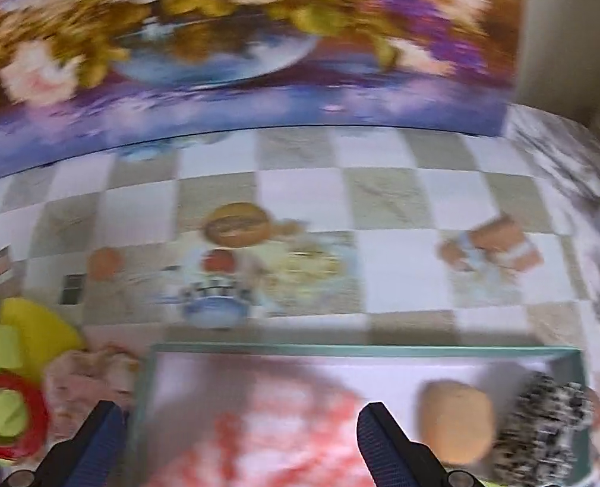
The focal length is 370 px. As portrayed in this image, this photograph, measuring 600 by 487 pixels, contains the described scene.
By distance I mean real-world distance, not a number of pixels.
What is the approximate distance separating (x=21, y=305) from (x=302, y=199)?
22.2 centimetres

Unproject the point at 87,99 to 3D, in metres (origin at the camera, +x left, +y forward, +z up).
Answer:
(0.184, 0.274, 0.141)

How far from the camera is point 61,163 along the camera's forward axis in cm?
30.9

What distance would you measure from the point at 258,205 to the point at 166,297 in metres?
0.097

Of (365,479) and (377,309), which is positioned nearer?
(365,479)

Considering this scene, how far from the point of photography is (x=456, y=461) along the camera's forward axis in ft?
0.569

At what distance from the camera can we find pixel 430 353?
0.202 meters

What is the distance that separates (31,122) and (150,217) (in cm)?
17.5

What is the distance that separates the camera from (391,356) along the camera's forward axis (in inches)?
8.03

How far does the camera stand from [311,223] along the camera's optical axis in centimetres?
26.9

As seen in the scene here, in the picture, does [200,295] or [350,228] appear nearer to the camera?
[200,295]

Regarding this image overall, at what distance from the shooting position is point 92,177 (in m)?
0.294

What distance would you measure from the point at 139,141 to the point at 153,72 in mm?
72

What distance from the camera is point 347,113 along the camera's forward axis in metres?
0.317

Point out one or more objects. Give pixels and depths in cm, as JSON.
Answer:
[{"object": "leopard scrunchie", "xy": [539, 432], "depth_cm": 15.4}, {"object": "tan puff", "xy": [457, 432], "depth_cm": 18.2}, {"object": "coral chevron cloth", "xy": [261, 458], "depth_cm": 13.6}, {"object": "teal tray", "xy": [360, 348], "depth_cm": 19.9}, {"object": "pink scrunchie", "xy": [88, 383], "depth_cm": 17.7}]

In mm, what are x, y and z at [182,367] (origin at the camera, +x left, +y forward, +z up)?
(71, 205, -75)

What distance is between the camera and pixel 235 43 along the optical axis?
0.870ft

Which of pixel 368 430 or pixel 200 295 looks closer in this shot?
pixel 368 430
